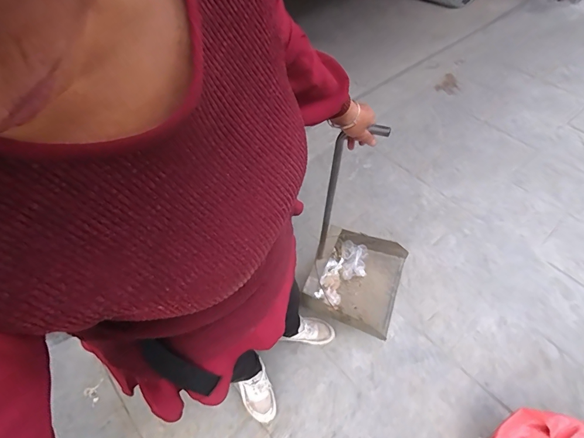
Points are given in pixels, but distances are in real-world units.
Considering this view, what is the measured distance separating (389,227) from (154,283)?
1.373m

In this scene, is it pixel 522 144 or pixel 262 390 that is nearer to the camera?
pixel 262 390

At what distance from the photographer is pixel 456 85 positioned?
1994mm

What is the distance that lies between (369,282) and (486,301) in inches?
18.15

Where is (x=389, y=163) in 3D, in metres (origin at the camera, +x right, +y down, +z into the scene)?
(0.473, -0.270, 1.709)

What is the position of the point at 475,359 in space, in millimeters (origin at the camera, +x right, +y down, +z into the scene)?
(602, 460, 1160)

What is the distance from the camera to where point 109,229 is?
0.645ft

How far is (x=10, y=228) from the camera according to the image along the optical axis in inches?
6.41

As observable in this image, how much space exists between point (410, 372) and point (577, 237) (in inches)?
35.35

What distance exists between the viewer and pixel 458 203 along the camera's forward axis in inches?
60.61

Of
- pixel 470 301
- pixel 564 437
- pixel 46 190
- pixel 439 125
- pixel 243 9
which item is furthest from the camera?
pixel 439 125

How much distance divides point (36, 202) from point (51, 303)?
1.99 inches

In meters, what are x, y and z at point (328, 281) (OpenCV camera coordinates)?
(0.123, 0.213, 1.197)

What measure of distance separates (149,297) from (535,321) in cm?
141.2

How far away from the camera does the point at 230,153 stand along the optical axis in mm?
251

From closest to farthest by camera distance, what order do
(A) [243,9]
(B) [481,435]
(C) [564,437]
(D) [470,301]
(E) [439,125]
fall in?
1. (A) [243,9]
2. (C) [564,437]
3. (B) [481,435]
4. (D) [470,301]
5. (E) [439,125]

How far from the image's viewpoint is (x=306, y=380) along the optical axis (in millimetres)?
1142

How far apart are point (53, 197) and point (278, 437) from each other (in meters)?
1.110

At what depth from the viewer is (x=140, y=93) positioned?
19.6 centimetres

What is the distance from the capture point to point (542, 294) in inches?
50.73

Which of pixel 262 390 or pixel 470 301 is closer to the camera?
pixel 262 390

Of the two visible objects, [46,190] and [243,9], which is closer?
[46,190]

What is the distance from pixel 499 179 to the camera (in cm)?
162.8
